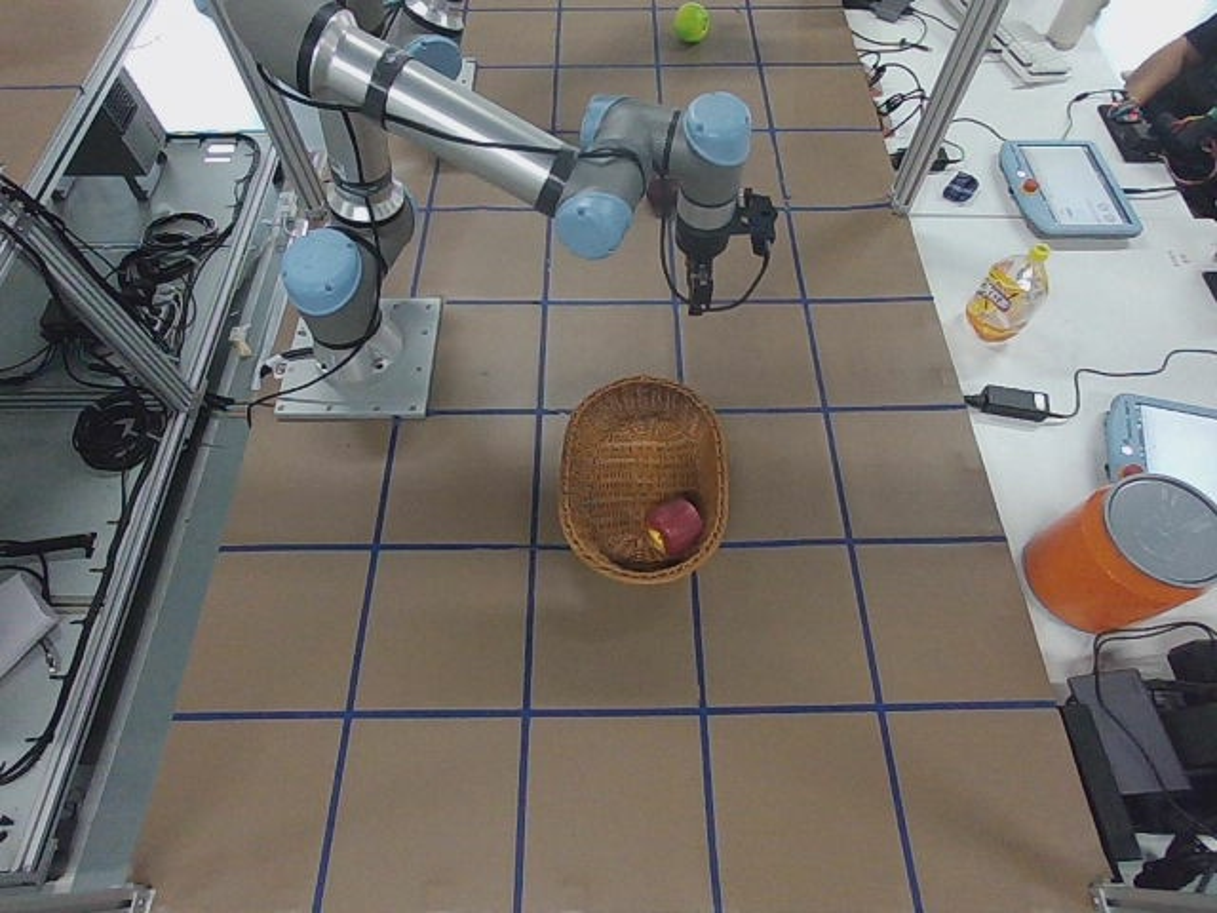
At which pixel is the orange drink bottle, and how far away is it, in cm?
(1012, 290), 124.1 cm
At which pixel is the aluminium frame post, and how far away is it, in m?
(934, 139), 1.255 m
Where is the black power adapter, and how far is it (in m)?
(1027, 404), 1.243 m
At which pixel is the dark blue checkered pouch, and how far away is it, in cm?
(961, 187), 152.1 cm
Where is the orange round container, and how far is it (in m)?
(1130, 552), 0.916 m
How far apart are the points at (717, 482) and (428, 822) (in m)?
0.598
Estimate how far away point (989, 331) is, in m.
1.321
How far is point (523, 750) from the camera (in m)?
0.922
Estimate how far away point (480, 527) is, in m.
1.081
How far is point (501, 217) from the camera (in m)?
1.407
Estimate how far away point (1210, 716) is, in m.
0.896
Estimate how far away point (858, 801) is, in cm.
88.9
